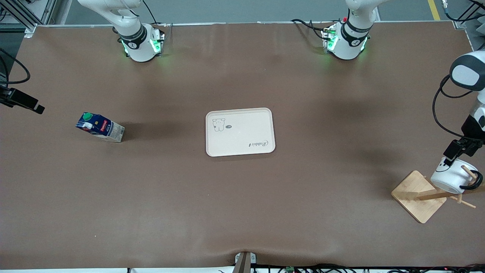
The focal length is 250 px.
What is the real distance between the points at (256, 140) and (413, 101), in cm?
77.0
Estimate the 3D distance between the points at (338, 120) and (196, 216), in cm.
75.1
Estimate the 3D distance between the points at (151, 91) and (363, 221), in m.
1.108
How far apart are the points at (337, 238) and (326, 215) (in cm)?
9.3
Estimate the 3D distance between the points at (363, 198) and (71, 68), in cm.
152.2
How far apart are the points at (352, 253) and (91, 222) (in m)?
1.039
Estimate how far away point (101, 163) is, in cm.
110.2
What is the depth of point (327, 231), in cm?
98.0
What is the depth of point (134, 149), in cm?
112.2
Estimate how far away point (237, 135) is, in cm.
113.1
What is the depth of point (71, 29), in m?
1.368
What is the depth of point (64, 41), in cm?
133.7
